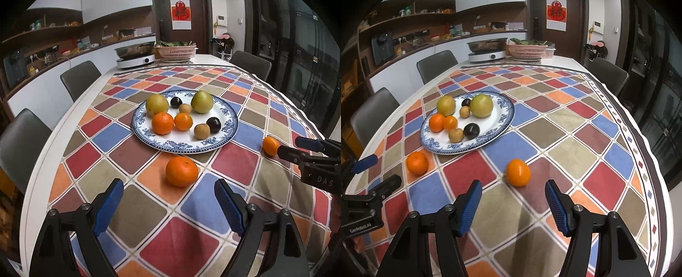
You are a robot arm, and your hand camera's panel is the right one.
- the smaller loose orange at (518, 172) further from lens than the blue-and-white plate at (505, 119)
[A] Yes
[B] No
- [B] No
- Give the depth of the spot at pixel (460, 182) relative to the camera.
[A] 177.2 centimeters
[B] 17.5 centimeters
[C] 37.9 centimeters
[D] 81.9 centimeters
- [B] 17.5 centimeters
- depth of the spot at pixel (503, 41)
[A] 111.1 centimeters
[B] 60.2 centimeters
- [B] 60.2 centimeters
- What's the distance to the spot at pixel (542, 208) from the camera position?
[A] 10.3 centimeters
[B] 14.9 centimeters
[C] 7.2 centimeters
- [B] 14.9 centimeters
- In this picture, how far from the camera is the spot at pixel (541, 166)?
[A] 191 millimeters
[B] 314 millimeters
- [A] 191 millimeters
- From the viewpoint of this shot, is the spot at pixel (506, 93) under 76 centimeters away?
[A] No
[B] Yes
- [B] Yes
